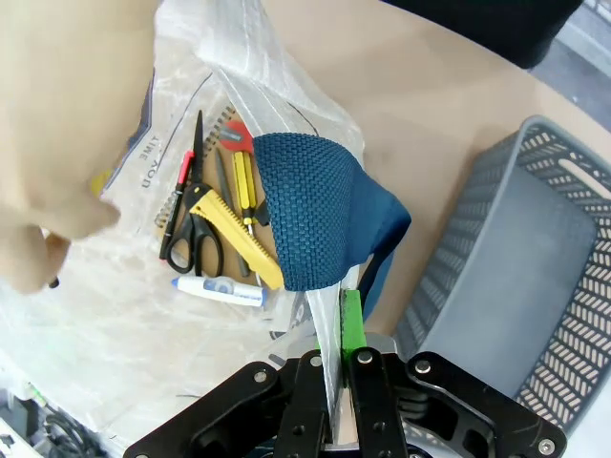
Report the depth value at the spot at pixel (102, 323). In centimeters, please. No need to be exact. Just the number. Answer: 42
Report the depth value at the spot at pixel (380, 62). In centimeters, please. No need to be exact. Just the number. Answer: 35
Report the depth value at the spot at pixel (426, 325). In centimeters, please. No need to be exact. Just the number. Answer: 28
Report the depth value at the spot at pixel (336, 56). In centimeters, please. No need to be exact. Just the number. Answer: 36
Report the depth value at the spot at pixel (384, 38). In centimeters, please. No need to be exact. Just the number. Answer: 35
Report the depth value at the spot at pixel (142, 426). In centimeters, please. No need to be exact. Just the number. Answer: 43
